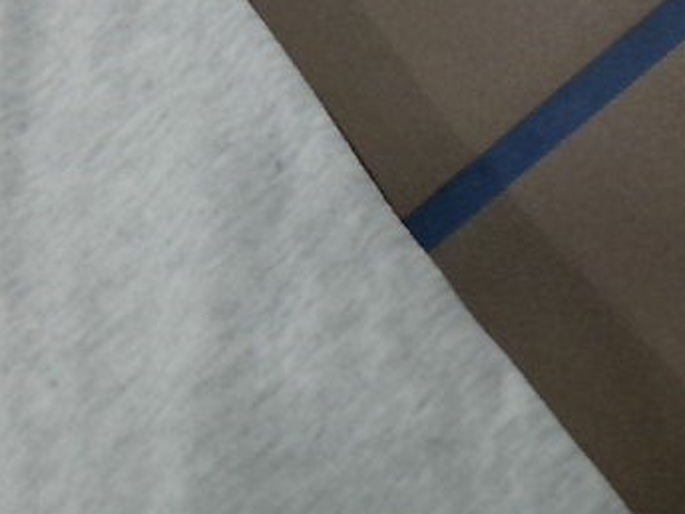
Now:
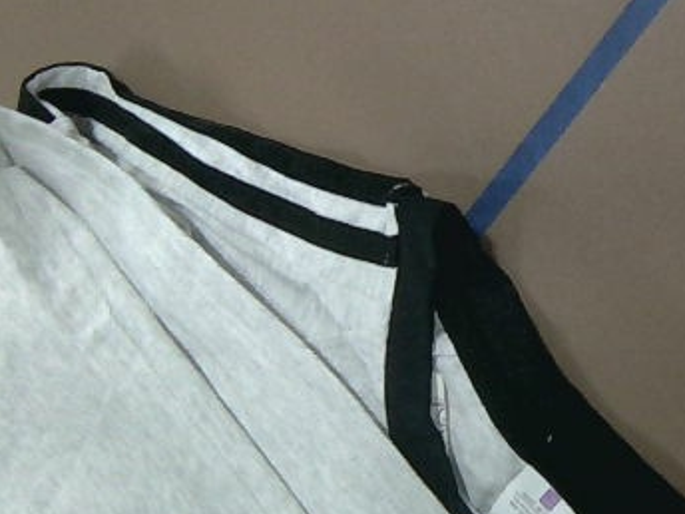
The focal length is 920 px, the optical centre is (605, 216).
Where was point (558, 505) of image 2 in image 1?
out of view
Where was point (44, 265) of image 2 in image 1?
out of view
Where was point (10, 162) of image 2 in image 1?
out of view
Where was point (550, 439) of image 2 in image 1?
out of view
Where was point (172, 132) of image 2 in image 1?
out of view
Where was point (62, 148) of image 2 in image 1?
out of view
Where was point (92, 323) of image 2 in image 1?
out of view
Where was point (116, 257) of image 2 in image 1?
out of view
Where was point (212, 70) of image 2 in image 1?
out of view
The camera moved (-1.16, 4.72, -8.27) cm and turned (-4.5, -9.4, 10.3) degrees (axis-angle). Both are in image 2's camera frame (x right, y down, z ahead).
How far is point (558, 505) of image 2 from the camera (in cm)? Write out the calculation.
Match in image 1: out of view, so can't triangulate
Estimated depth ≈ 28.2 cm
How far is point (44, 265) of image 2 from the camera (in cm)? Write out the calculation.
Match in image 1: out of view, so can't triangulate
Estimated depth ≈ 40.4 cm
